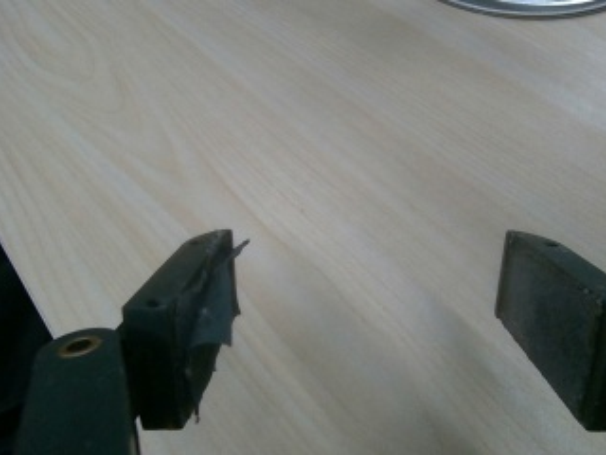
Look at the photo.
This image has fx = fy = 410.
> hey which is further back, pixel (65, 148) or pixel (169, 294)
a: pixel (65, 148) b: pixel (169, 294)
a: pixel (65, 148)
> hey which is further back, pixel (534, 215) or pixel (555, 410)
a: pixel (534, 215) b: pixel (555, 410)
a: pixel (534, 215)
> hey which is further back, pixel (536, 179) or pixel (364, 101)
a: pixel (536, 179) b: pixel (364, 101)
b: pixel (364, 101)
